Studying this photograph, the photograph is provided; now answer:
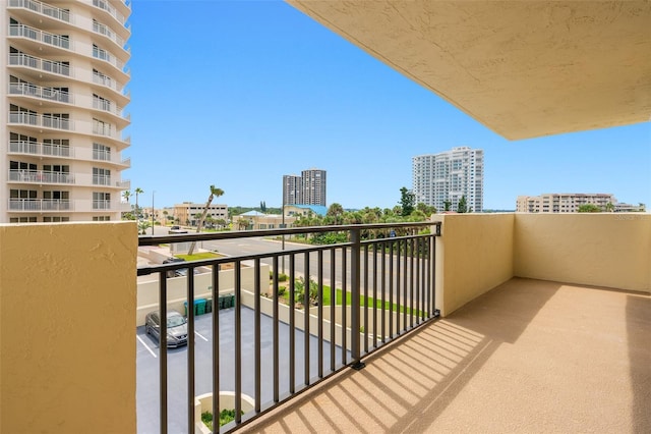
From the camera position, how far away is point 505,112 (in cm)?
355

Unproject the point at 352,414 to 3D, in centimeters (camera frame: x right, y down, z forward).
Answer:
(13, 98, 152)

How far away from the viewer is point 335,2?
168cm

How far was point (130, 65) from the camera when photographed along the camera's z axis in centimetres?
3262

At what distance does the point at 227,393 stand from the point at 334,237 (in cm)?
582

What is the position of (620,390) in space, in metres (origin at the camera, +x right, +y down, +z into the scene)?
(1.70, 1.00, 1.76)

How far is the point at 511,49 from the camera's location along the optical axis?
2176mm

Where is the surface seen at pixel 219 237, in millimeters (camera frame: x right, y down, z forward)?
(-454, 89, 1304)

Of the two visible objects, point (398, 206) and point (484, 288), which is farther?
point (398, 206)

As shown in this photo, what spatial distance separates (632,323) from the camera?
9.30ft

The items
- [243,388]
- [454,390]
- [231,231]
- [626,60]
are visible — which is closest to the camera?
[231,231]

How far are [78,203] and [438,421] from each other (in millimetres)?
33797

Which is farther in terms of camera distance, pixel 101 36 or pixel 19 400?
pixel 101 36

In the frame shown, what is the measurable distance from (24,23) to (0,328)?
125 ft

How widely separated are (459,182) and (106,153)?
30.8 metres

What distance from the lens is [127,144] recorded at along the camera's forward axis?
3119cm

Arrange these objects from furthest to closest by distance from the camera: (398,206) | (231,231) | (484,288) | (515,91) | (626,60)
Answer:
1. (398,206)
2. (484,288)
3. (515,91)
4. (626,60)
5. (231,231)

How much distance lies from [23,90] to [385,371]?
118 ft

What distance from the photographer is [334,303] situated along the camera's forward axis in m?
1.61

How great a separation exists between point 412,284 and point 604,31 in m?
2.15

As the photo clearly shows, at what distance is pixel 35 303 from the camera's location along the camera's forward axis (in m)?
0.82

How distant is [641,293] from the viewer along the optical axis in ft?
12.7
